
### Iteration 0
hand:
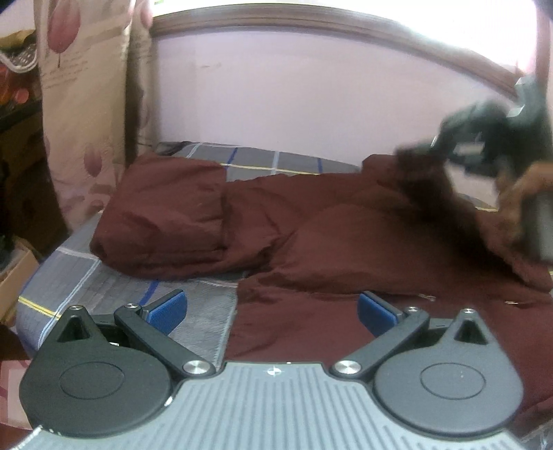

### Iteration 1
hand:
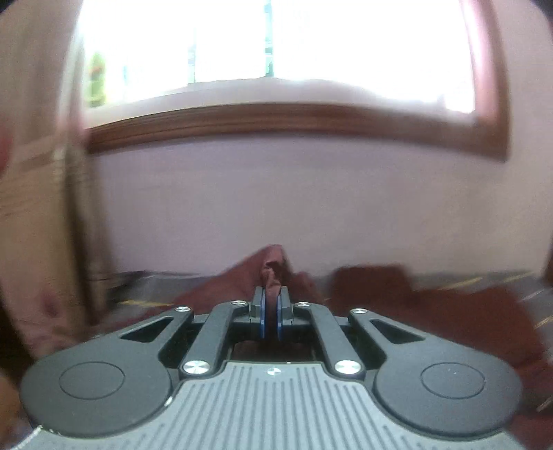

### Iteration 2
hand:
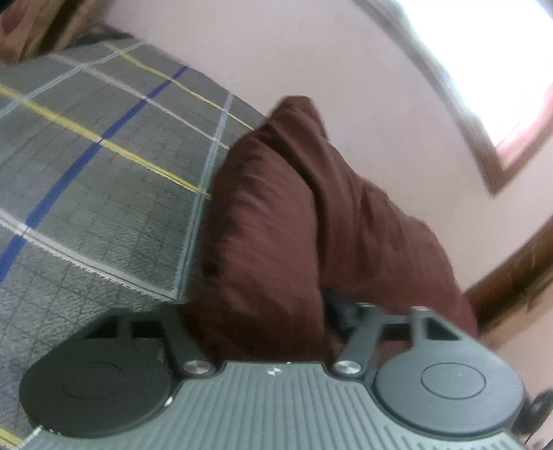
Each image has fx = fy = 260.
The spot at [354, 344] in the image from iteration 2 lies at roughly 0.071 metres from the camera.
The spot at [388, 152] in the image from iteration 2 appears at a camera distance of 0.540 metres.
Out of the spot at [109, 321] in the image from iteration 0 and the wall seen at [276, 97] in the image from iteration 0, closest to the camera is the spot at [109, 321] in the image from iteration 0.
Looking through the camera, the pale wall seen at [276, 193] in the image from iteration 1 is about 0.549 metres away.
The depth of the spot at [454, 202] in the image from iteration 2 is 0.628 metres.
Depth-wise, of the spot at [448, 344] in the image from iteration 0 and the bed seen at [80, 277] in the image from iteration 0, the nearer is the spot at [448, 344] in the image from iteration 0.
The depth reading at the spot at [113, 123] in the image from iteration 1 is 0.467 metres.
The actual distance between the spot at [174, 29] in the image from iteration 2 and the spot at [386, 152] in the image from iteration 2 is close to 0.530 metres.
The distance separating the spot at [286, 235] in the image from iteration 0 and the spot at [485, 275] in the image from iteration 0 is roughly 0.304 metres.
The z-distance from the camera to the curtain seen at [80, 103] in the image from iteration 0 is 0.391 metres.
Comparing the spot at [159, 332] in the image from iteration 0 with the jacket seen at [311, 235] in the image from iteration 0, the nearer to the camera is the spot at [159, 332] in the image from iteration 0.
